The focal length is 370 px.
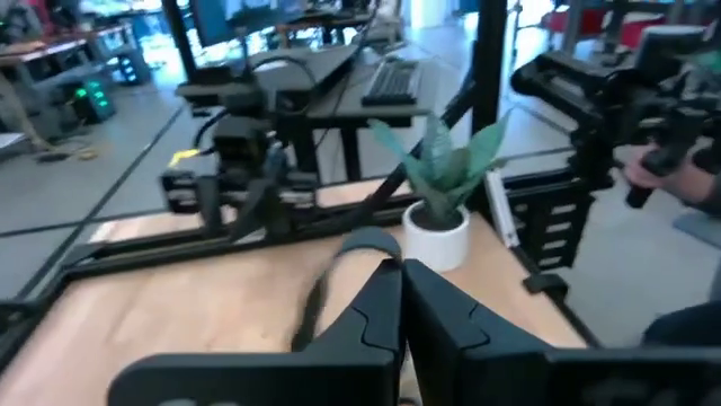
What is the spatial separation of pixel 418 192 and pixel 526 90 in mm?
477

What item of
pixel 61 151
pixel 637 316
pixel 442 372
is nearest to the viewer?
pixel 442 372

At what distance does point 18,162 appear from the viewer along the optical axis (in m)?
3.253

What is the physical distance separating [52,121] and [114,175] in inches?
57.46

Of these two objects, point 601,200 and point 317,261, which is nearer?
point 317,261

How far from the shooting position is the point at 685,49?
1.668ft

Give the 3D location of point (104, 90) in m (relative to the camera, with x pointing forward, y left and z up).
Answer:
(4.128, 2.963, 1.331)

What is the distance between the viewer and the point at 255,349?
18.13 inches

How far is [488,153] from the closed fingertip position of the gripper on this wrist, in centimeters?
38.6

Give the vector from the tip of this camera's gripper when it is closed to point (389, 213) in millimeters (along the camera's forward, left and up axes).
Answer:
(554, -37, 7)

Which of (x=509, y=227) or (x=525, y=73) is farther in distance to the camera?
(x=525, y=73)

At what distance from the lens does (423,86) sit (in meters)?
1.082

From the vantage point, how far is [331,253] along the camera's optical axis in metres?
0.608

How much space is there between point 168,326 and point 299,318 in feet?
0.600

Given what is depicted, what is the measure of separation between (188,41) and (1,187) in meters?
2.984

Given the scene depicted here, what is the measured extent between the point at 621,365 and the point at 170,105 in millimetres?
5096

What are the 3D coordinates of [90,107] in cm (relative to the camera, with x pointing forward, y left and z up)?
(391.1, 295.4, 107.8)

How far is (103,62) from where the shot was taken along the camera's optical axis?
4.383m

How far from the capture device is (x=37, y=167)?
3.119 metres

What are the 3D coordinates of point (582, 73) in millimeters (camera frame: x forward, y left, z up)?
(646, -393, 238)

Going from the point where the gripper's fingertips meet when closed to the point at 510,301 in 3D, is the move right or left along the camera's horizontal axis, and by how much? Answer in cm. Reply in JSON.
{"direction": "right", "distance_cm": 18.8}

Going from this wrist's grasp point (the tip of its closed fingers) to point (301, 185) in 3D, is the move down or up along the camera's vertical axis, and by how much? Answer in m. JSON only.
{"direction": "up", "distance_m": 0.045}

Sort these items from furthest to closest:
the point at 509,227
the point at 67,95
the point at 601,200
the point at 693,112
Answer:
the point at 67,95
the point at 601,200
the point at 509,227
the point at 693,112

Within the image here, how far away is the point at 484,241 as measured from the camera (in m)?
0.598

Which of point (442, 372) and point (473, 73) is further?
point (473, 73)

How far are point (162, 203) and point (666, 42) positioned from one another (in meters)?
2.597

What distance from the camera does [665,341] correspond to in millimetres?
741
